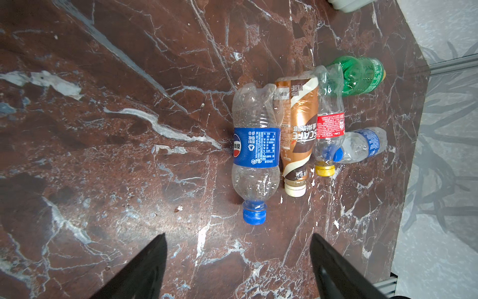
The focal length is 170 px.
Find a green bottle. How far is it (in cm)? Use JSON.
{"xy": [364, 71], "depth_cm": 27.4}
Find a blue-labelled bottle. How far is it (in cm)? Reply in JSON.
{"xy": [256, 117], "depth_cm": 18.2}
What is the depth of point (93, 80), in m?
0.154
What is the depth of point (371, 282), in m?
0.495
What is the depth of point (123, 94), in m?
0.166
